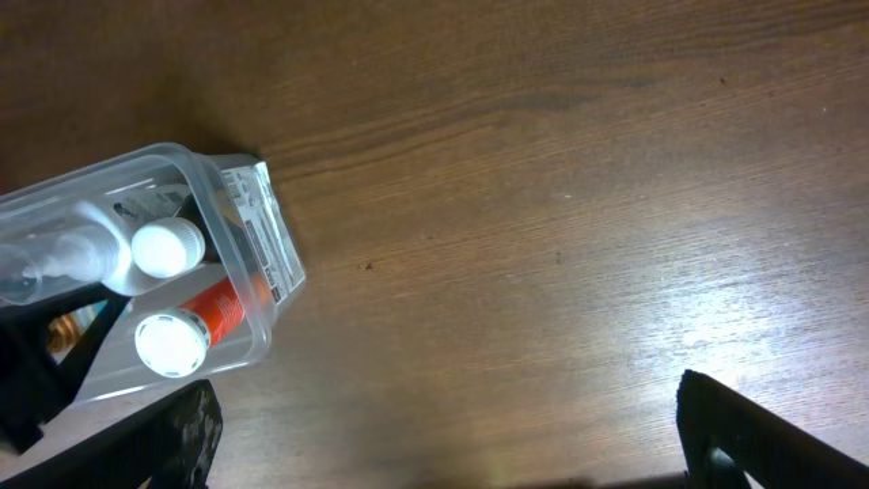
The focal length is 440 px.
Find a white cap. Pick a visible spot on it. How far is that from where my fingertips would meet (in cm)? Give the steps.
Where the fingertips would meet: at (429, 404), depth ≈ 9.5 cm
White cap: at (167, 239), depth ≈ 22.2 cm
Forward = object depth - fingertip depth = 22.2 - 9.5 = 12.7 cm
Right of the fingertips ≈ -13.3 cm
Down from the fingertips ≈ -3.6 cm
Distance = √(forward² + right² + down²) = √(12.7² + (-13.3)² + (-3.6)²) = 18.7 cm
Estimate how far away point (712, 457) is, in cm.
7.7
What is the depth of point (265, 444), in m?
0.396
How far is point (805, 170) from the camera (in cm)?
28.9
